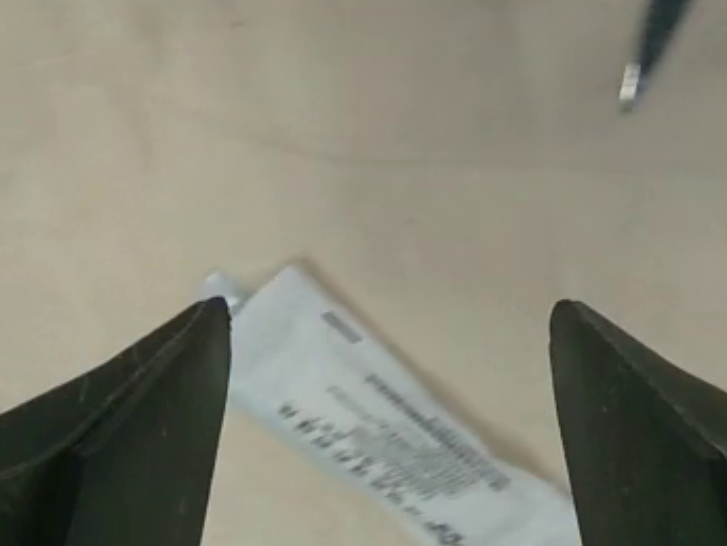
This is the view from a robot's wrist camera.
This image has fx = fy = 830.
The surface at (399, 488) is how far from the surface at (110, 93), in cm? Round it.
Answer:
15 cm
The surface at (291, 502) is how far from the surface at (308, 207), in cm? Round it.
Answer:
13 cm
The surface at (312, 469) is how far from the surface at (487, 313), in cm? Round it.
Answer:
10 cm
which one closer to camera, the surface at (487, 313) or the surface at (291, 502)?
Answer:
the surface at (487, 313)
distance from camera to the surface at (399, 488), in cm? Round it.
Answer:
27 cm
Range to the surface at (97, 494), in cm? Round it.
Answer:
9 cm
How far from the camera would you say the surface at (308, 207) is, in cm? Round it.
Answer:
23 cm
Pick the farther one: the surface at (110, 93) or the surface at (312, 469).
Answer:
the surface at (312, 469)
